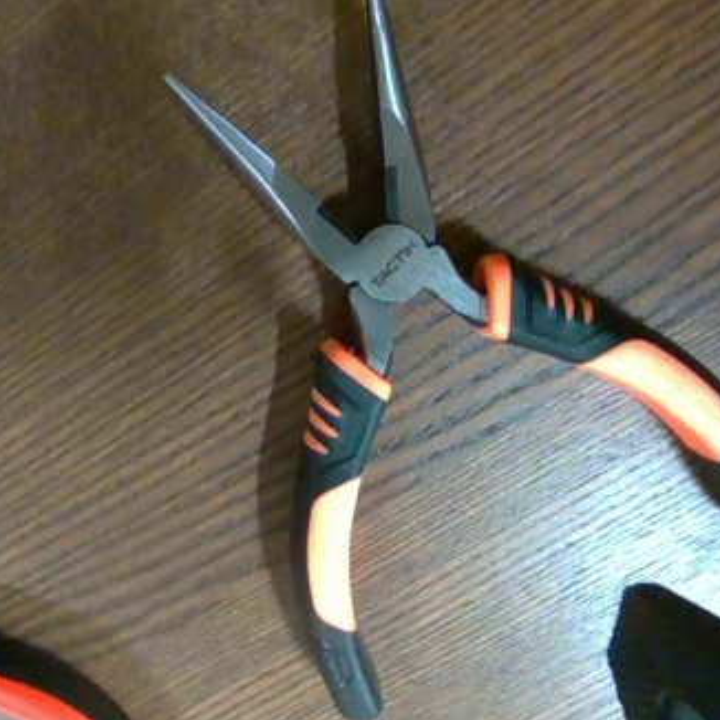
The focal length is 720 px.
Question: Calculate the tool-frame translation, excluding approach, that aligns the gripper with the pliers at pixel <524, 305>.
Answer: right 5.3 cm; up 2.0 cm

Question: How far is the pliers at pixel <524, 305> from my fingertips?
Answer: 8.7 cm

